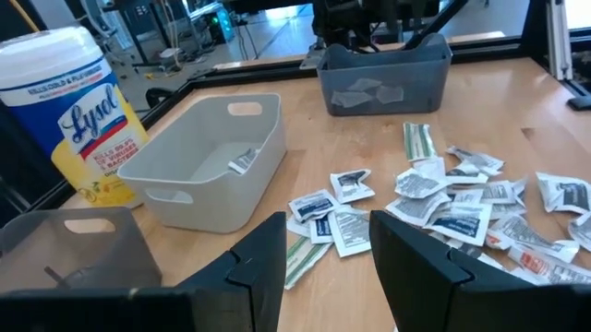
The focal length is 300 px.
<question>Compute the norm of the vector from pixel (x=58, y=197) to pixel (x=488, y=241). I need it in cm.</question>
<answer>Approx. 54.0 centimetres.</answer>
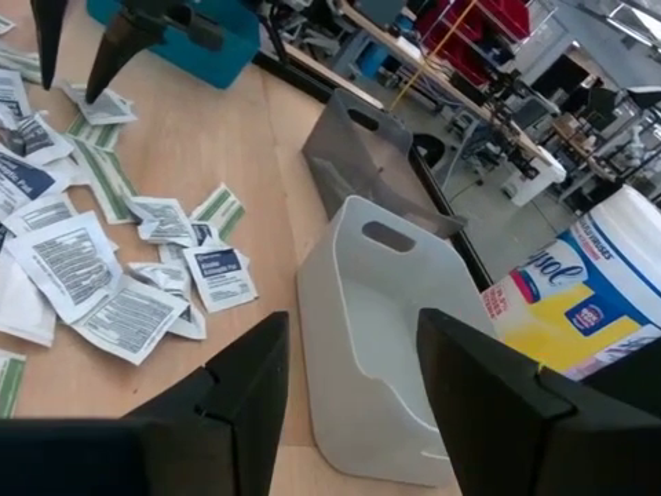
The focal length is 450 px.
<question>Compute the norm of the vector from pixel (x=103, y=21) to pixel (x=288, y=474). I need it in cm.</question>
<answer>Approx. 47.2 centimetres.</answer>
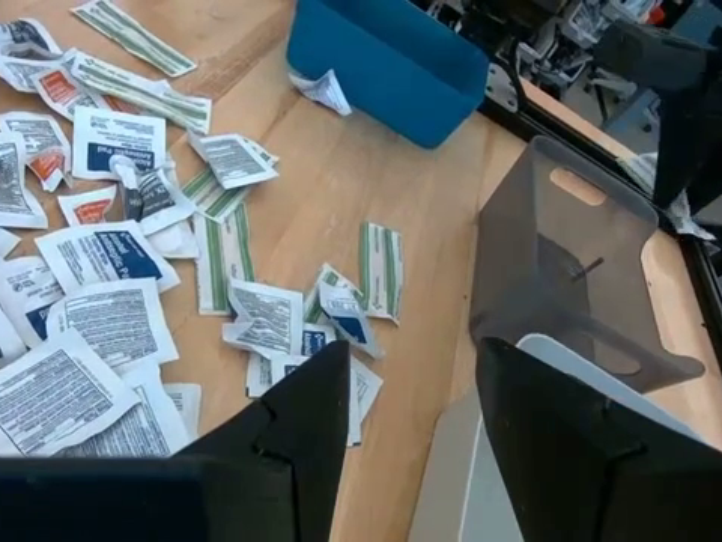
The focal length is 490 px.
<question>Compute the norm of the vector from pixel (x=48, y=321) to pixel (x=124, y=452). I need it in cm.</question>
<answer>Approx. 7.1 centimetres.</answer>
